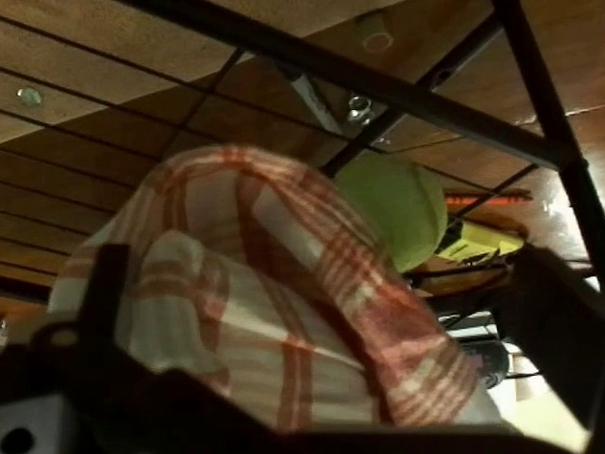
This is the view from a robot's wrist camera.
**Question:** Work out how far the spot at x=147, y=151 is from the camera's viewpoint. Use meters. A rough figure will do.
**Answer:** About 0.58 m.

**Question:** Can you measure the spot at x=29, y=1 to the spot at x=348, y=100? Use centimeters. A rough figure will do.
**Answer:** About 25 cm.

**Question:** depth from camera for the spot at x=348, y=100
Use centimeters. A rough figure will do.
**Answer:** About 55 cm.

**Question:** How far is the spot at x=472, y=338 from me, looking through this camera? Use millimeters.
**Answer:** About 947 mm.

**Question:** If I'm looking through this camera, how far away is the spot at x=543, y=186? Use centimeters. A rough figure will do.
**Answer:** About 68 cm.

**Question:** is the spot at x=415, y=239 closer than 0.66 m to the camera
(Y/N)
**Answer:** Y.

